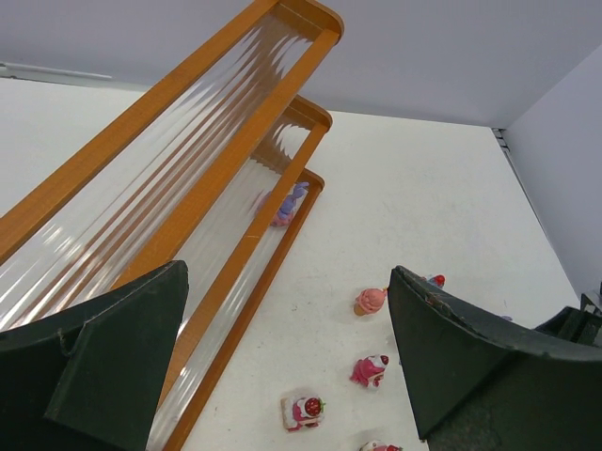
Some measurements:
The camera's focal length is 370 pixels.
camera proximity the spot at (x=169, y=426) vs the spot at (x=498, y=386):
The spot at (x=498, y=386).
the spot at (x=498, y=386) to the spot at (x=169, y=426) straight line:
48.6 cm.
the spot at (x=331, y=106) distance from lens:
84.7 cm.
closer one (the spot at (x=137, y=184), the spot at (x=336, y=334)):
The spot at (x=137, y=184).
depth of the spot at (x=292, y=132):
62.3 cm.
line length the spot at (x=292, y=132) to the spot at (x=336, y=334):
33.7 cm.
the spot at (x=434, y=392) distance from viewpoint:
9.8 cm.
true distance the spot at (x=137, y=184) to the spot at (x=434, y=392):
26.6 cm.
